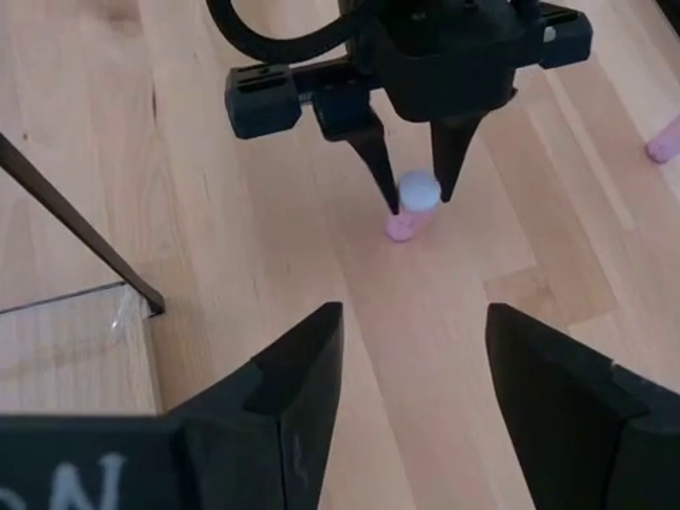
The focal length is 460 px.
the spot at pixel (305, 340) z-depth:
88 millimetres
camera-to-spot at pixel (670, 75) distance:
402 millimetres
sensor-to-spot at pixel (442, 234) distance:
331 millimetres
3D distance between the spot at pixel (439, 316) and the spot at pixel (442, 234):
61 millimetres
